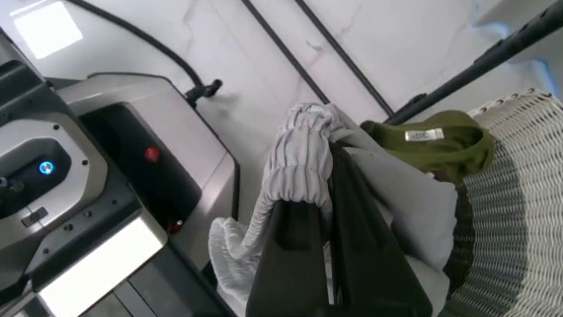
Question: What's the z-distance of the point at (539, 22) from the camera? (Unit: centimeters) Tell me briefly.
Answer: Relative to the camera, the point at (539, 22) sits at a depth of 40.3 centimeters.

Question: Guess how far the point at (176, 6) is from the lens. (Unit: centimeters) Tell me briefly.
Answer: Along the camera's viewing axis, the point at (176, 6) is 97.6 centimeters out.

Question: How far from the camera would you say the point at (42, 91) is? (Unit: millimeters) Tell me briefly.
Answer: From where the picture was taken, the point at (42, 91) is about 418 millimeters away.

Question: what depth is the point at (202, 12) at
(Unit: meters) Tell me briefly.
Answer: The distance from the camera to the point at (202, 12) is 0.980 meters.

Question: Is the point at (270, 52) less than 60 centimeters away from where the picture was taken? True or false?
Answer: False

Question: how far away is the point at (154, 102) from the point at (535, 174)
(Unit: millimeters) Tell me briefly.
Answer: The estimated distance from the point at (154, 102) to the point at (535, 174) is 782 millimeters.

